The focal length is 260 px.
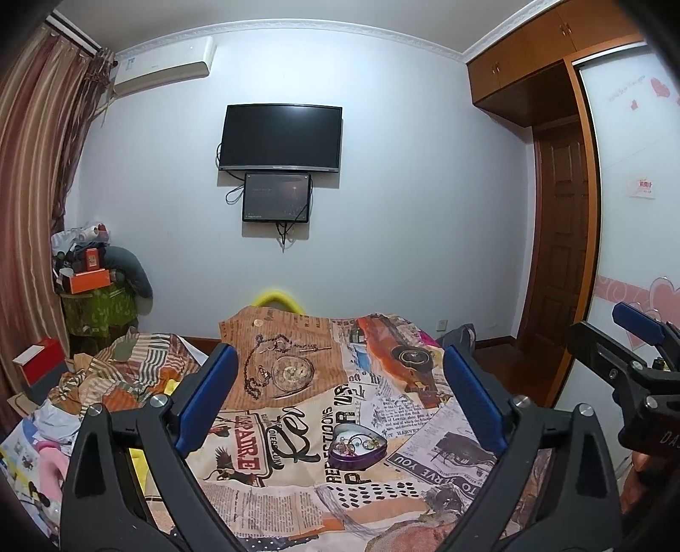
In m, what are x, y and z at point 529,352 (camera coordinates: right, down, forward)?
(1.635, 0.684, 1.753)

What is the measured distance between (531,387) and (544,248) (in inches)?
44.02

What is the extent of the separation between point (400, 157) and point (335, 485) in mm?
1727

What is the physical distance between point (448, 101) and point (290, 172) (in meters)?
1.318

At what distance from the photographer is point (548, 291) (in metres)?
1.612

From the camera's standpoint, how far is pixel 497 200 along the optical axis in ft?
5.782

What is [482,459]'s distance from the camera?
1.045ft

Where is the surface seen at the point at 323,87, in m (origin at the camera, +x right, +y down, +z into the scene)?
(-0.113, -1.223, 1.400)

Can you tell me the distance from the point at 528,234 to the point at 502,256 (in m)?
0.367

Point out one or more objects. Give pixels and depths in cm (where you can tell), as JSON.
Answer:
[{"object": "crumpled striped quilt", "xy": [128, 374], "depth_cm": 71.3}, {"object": "cluttered stand", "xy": [96, 293]}, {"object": "TV", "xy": [281, 137], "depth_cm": 136.3}, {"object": "printed bedspread", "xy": [276, 480], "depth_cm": 31.1}, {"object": "wardrobe", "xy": [637, 170]}, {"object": "purple heart-shaped tin", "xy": [356, 447], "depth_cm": 37.4}]

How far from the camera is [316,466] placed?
1.133ft

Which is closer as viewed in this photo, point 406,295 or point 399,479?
point 399,479

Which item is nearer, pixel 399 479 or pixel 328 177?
pixel 399 479

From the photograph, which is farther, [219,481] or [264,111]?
[264,111]

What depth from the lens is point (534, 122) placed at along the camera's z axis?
1490mm

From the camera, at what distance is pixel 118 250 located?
1146 millimetres

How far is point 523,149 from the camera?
172.8 centimetres

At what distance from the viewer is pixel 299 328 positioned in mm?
929
